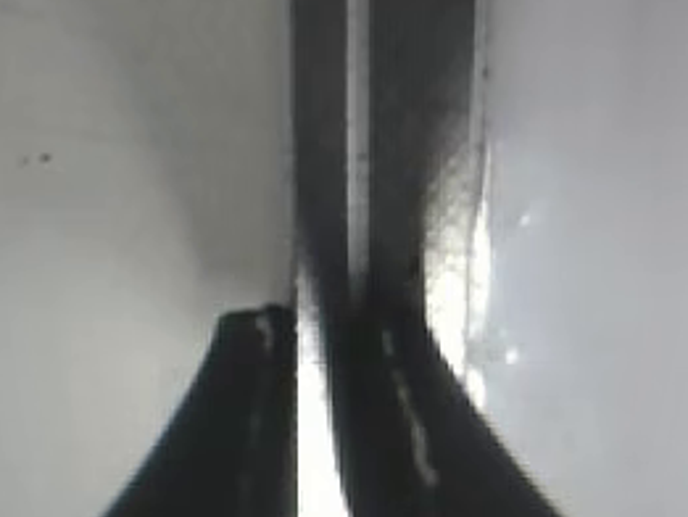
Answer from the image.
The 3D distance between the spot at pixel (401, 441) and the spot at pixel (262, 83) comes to 0.030 m.
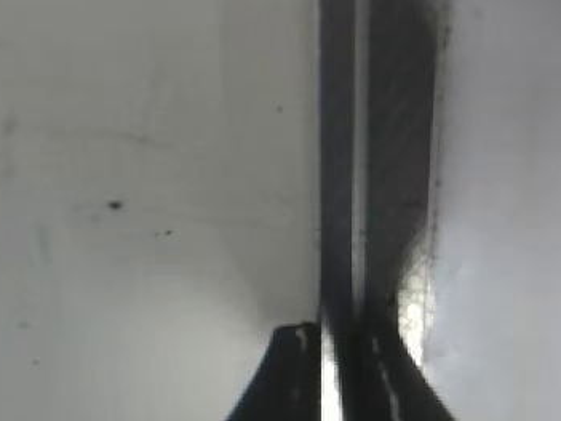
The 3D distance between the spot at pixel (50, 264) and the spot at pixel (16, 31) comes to 0.034 m.
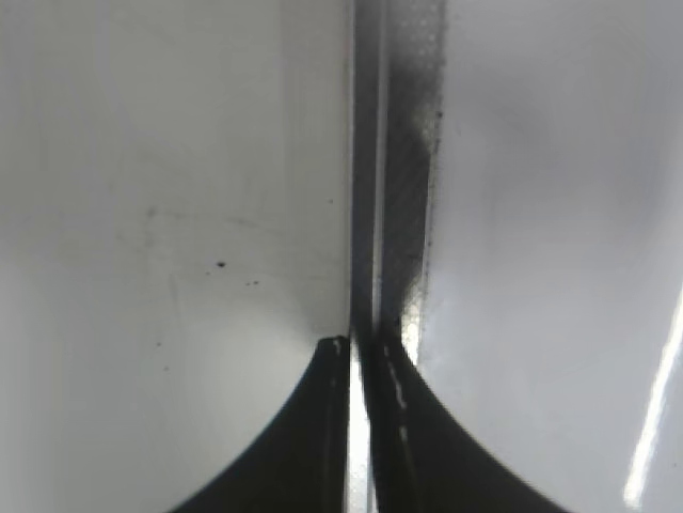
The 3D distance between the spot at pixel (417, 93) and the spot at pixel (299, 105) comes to 0.021 m.
